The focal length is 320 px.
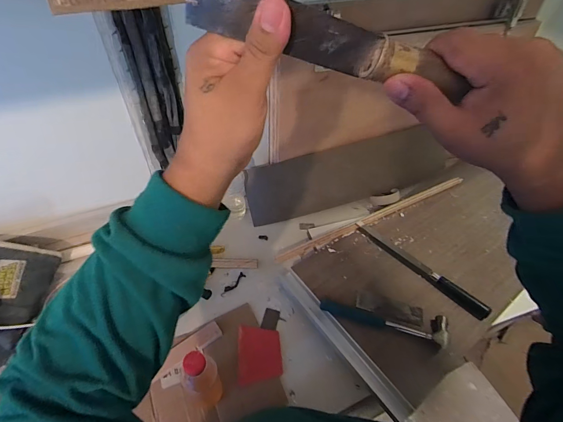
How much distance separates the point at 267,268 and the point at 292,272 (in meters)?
0.071

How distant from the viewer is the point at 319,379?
600mm

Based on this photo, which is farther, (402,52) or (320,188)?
(320,188)

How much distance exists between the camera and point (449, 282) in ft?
2.177

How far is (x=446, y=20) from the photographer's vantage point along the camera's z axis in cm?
81.4

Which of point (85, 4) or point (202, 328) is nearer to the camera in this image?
point (85, 4)

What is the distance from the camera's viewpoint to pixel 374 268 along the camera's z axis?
2.324 ft

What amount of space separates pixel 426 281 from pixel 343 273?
7.00 inches

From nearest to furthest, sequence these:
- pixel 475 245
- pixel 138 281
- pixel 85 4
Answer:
pixel 85 4 → pixel 138 281 → pixel 475 245

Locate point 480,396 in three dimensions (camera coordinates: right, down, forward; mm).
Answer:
(578, 541, 919)

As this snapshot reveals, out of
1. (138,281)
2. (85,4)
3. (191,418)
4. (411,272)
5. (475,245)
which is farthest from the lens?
(475,245)

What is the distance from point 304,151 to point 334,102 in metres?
0.142

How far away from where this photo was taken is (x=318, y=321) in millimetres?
630

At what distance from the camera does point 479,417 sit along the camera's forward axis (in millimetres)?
895

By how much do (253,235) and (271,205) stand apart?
9.0 cm

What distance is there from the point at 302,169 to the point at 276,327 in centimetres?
38.7

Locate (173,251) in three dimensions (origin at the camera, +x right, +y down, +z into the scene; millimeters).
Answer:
(-82, 31, 241)

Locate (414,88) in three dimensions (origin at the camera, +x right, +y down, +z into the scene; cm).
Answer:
(9.2, -8.5, 21.8)

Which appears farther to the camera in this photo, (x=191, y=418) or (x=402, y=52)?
(x=191, y=418)

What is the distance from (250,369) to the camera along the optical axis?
23.71 inches

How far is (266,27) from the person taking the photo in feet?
0.631

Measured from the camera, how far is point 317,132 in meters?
0.783

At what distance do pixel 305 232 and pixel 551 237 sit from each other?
0.578 metres
